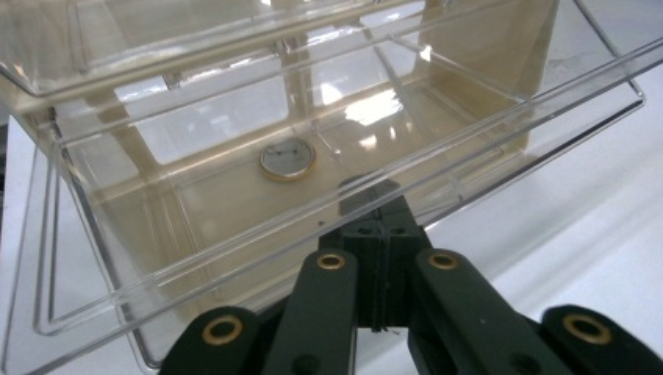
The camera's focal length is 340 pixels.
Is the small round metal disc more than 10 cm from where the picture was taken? Yes
